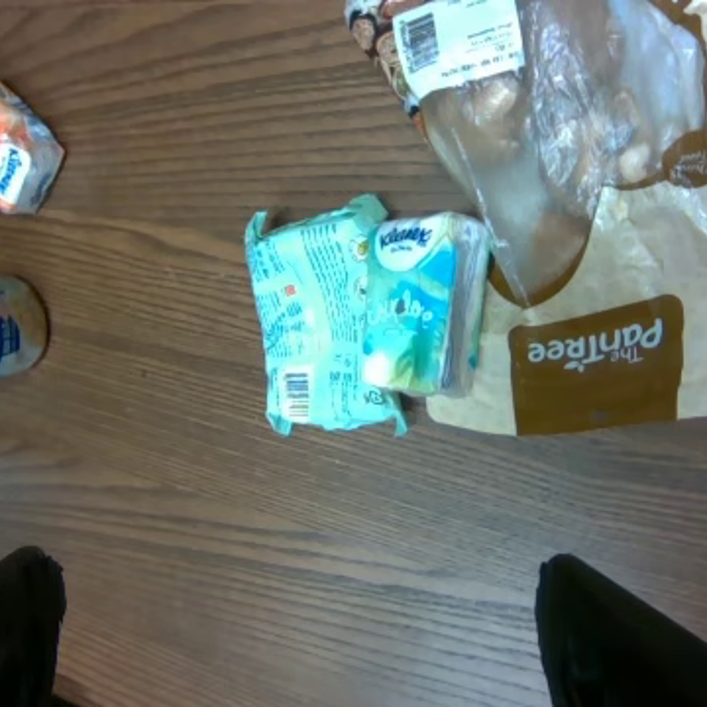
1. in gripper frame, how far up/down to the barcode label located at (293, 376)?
79 millimeters down
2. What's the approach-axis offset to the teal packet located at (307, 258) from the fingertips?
224 millimeters
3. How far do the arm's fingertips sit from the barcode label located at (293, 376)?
240 millimeters
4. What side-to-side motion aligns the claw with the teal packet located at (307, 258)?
4 millimeters left
